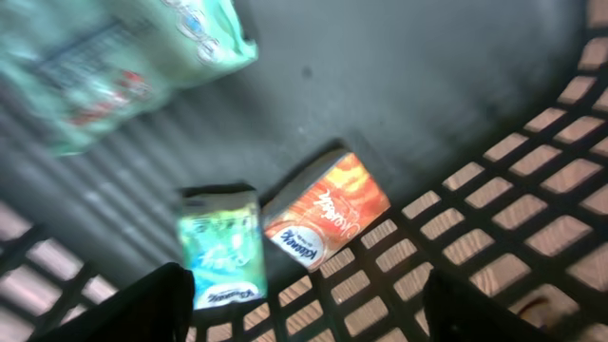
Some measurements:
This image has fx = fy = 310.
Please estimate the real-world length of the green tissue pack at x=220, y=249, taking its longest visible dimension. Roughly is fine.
7 centimeters.
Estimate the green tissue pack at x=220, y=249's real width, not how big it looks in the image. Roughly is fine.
5 centimeters.
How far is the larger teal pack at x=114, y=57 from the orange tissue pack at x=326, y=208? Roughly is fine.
14 centimeters.
